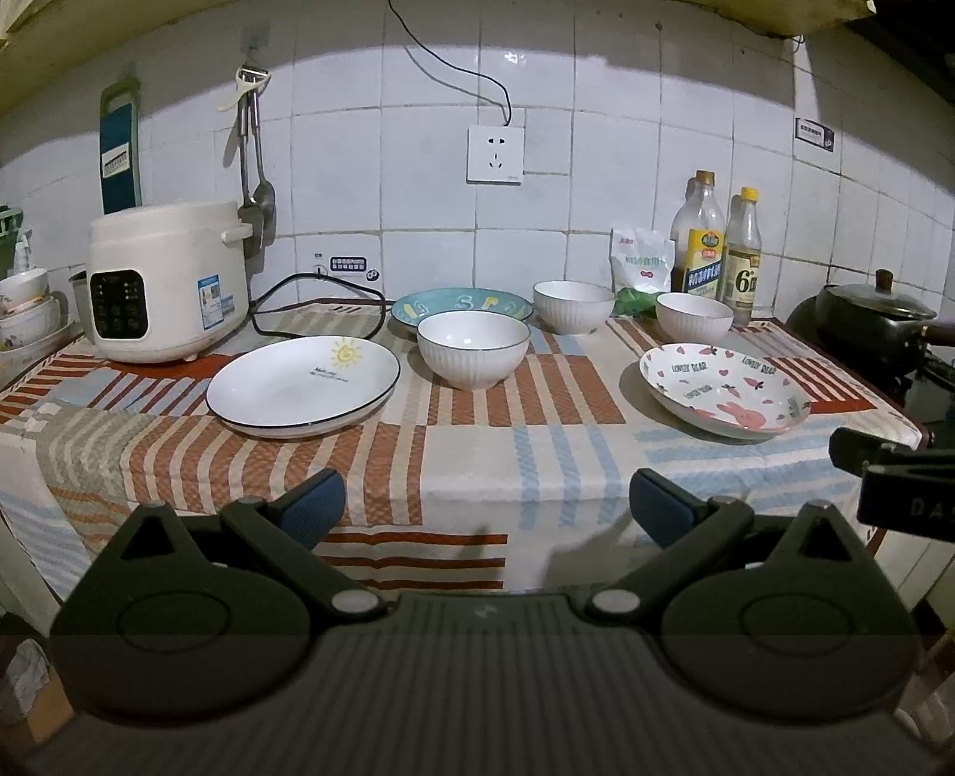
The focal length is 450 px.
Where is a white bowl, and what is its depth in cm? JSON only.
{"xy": [472, 357], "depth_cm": 41.5}
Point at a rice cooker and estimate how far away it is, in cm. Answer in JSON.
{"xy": [164, 268], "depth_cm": 42.7}
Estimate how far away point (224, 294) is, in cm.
53.6
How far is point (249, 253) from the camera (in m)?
0.63
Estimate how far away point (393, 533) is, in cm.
33.8
